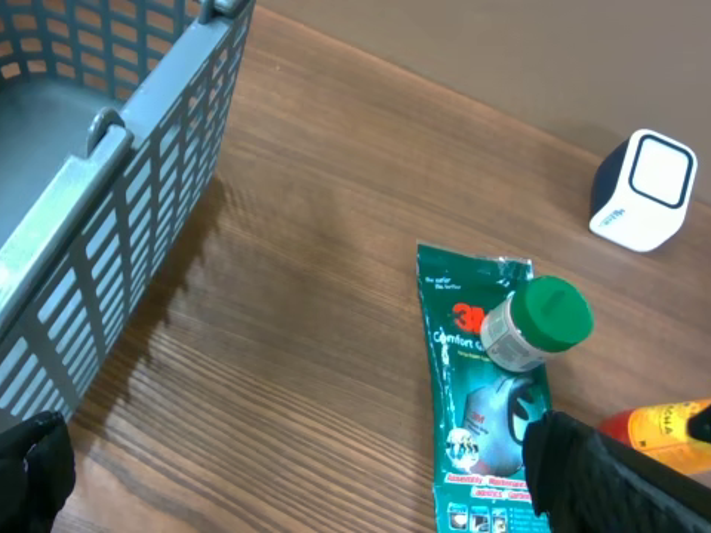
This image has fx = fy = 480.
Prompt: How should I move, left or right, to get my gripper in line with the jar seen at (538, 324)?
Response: right

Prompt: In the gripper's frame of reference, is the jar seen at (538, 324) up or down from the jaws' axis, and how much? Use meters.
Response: down by 0.152 m

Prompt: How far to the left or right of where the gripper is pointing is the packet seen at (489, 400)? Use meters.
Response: right by 0.172 m

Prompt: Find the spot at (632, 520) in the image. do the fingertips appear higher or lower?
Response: higher

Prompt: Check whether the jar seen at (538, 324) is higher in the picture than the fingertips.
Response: yes

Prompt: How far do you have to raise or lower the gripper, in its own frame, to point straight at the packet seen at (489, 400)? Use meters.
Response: down by 0.237 m

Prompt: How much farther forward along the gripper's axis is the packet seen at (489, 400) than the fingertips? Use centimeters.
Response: approx. 27.8 cm

